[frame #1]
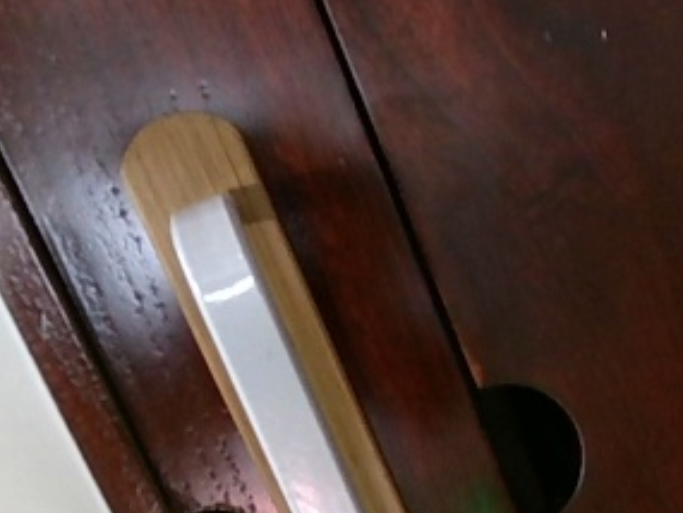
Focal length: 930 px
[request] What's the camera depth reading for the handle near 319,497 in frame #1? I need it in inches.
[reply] 7.8 inches.
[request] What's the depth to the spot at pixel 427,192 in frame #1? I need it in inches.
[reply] 9.0 inches.
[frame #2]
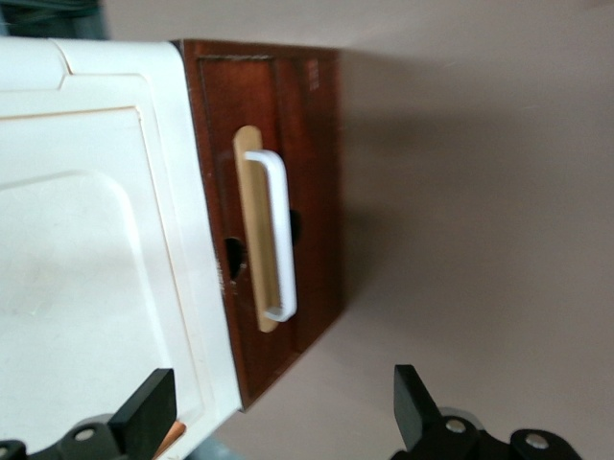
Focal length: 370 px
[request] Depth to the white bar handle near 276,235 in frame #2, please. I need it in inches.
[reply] 13.0 inches.
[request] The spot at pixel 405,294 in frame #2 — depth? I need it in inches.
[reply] 18.5 inches.
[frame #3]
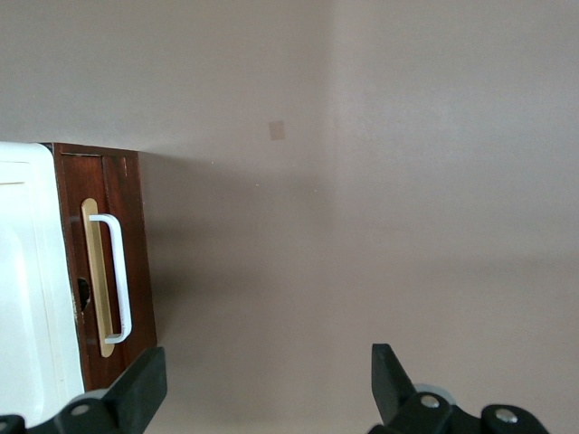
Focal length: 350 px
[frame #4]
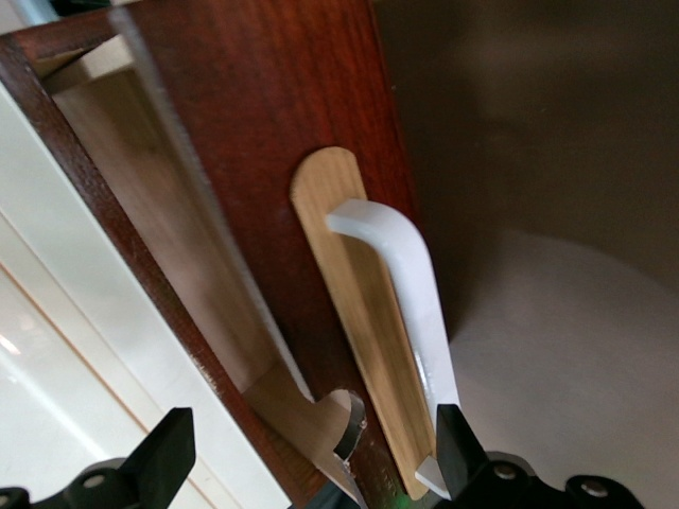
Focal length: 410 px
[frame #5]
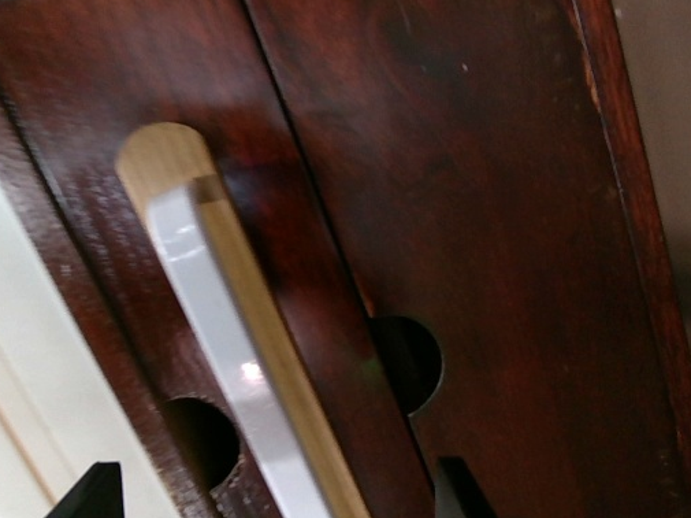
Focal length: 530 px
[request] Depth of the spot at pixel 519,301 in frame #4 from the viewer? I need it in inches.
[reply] 12.7 inches.
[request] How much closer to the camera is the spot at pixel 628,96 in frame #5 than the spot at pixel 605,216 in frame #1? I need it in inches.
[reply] 1.6 inches.
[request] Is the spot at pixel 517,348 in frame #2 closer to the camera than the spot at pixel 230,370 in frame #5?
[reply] No.
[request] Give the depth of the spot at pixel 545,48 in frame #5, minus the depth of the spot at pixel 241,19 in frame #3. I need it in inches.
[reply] -14.1 inches.
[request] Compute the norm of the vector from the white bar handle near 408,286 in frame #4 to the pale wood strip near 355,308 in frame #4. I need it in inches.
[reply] 1.2 inches.
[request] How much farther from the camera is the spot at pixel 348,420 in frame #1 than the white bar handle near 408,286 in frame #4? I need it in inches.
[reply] 3.7 inches.
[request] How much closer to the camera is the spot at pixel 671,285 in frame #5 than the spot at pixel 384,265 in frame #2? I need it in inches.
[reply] 10.5 inches.
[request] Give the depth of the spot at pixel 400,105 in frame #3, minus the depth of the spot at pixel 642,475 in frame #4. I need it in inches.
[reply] 9.2 inches.
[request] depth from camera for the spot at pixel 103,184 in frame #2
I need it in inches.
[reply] 9.0 inches.
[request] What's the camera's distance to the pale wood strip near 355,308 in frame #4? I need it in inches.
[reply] 6.3 inches.
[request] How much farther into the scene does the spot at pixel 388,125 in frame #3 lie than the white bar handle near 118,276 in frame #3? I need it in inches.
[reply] 5.1 inches.
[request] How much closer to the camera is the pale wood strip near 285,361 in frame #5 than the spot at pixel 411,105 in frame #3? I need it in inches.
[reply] 14.8 inches.
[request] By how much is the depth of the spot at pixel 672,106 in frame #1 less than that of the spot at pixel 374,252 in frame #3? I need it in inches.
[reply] 14.8 inches.
